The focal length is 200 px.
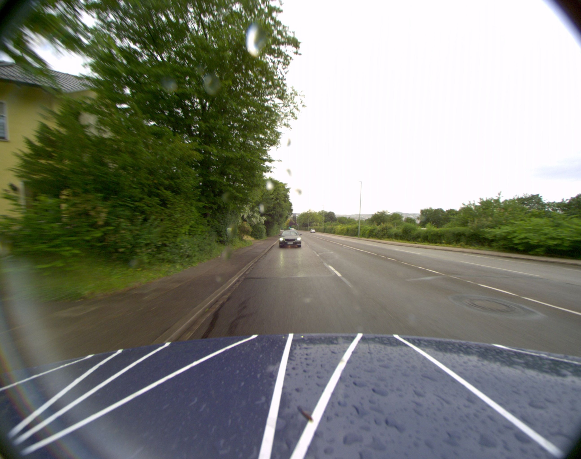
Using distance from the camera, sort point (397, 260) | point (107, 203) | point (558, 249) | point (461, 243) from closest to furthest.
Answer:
1. point (107, 203)
2. point (397, 260)
3. point (558, 249)
4. point (461, 243)

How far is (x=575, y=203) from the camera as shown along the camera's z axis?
5774cm

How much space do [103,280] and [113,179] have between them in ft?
8.12

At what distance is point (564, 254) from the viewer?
1154cm

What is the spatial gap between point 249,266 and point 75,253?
5230mm

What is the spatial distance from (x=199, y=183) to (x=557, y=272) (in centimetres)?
1364

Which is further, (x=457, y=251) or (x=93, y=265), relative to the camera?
(x=457, y=251)

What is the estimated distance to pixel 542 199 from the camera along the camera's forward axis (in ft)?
211

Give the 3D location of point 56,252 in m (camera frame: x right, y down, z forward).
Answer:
(-5.36, 0.47, 4.66)

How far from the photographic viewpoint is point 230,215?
12.8 metres

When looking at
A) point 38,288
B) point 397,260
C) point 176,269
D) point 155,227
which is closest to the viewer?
point 38,288

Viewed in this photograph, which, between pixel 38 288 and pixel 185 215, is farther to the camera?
pixel 185 215

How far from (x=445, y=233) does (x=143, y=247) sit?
23055 millimetres

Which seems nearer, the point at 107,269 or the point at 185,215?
the point at 107,269

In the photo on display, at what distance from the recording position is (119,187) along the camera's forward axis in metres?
4.96

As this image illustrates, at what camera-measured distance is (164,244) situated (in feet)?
22.0

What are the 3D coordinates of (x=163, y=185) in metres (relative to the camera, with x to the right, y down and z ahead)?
(-3.82, -1.39, 6.09)

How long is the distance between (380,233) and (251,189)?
24152 mm

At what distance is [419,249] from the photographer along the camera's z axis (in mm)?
14299

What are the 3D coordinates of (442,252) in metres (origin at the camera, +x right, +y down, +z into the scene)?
(9.45, 1.28, 12.81)

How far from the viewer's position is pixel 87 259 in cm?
559

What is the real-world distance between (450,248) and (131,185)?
20.0 m

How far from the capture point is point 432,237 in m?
20.9
